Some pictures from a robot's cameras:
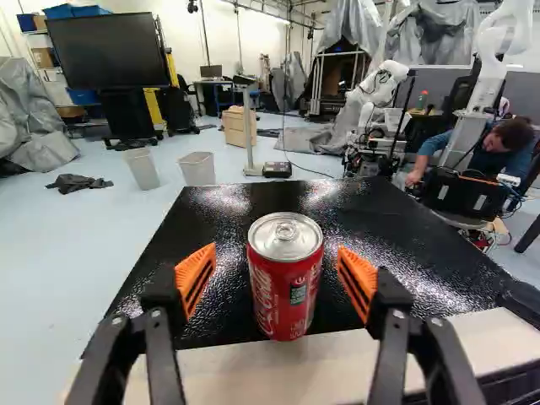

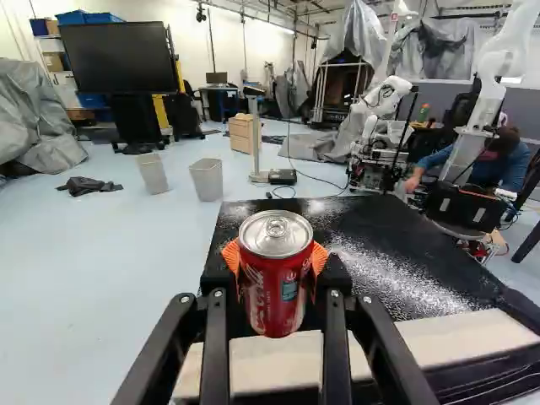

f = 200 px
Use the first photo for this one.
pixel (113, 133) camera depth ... 3.50 metres
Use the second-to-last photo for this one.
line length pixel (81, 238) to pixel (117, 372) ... 1.96 metres
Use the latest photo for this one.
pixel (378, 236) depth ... 0.41 metres
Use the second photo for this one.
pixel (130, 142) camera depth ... 3.68 metres
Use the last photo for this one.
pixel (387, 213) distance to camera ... 0.48 metres
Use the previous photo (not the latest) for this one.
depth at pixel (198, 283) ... 0.15 metres
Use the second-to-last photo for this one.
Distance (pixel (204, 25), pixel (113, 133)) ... 4.48 metres
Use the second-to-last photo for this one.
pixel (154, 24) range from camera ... 2.57 metres
